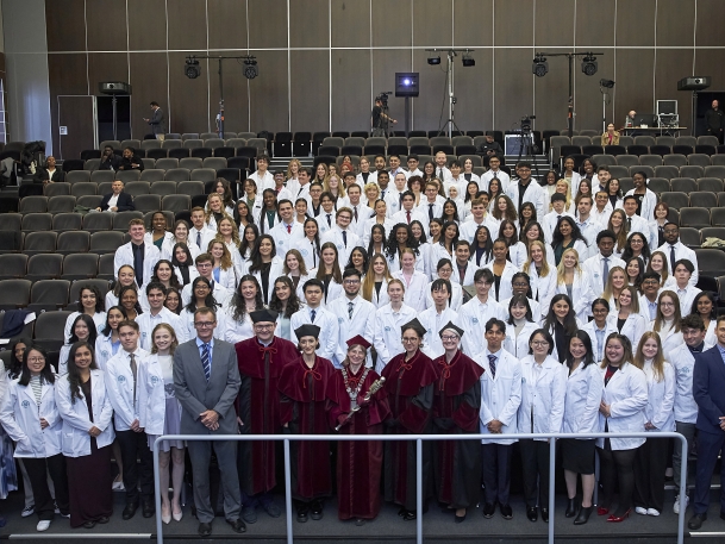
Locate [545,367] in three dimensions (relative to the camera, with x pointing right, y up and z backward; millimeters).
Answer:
(1448, -752, -5647)

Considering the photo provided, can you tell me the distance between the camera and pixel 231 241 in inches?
344

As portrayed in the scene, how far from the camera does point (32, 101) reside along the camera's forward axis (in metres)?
20.7

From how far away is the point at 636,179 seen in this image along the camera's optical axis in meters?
9.69

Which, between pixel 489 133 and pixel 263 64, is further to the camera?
pixel 263 64

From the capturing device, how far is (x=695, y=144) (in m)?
15.2

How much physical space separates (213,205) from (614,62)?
1426 cm

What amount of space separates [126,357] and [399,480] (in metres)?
2.40

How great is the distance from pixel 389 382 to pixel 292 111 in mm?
15620

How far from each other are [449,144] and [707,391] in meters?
10.4

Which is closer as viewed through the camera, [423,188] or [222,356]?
[222,356]

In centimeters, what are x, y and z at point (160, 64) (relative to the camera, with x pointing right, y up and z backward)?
(-567, 581, -2047)

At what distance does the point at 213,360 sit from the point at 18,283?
490cm

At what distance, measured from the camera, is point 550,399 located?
223 inches

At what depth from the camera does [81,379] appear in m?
5.74

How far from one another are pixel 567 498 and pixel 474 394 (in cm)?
126

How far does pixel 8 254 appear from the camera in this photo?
10157 millimetres

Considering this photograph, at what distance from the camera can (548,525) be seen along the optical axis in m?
5.57

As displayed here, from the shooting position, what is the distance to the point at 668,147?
14.4 m

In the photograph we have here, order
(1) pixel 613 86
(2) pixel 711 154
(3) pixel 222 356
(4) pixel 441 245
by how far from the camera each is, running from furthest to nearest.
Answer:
(1) pixel 613 86 > (2) pixel 711 154 > (4) pixel 441 245 > (3) pixel 222 356

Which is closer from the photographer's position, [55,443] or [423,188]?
[55,443]

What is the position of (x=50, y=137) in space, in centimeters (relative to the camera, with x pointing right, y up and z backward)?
(-882, 381, -2075)

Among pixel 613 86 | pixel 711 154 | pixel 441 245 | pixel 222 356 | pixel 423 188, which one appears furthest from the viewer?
pixel 613 86
